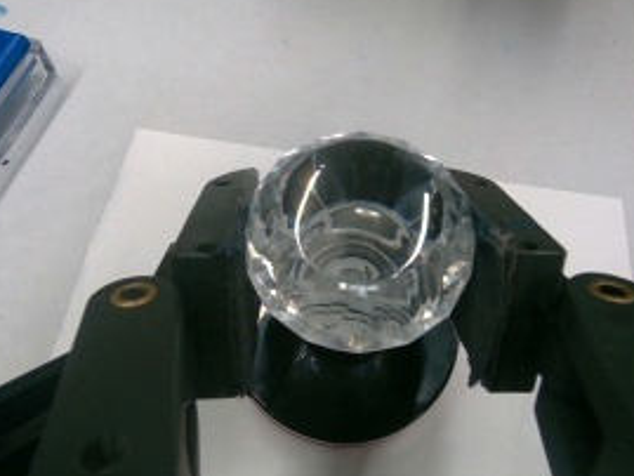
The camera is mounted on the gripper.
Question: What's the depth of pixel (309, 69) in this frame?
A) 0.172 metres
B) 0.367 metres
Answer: A) 0.172 metres

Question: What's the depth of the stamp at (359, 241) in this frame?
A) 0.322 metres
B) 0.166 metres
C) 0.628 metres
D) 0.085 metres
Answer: D) 0.085 metres

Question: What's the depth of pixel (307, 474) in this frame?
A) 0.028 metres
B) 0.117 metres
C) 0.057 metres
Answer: B) 0.117 metres

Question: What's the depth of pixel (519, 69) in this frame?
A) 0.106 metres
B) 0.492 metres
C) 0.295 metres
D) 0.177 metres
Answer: D) 0.177 metres

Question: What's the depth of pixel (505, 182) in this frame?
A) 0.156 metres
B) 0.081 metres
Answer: A) 0.156 metres

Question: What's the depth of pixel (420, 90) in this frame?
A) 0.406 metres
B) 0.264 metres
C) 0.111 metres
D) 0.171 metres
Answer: D) 0.171 metres

